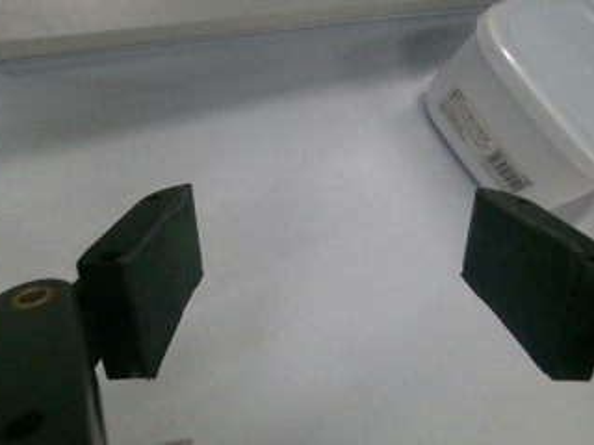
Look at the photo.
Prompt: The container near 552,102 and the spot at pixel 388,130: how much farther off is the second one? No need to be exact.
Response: 4 cm

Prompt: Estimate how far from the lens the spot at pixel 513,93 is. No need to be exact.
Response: 20 cm

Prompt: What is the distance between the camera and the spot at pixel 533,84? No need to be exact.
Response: 20 cm

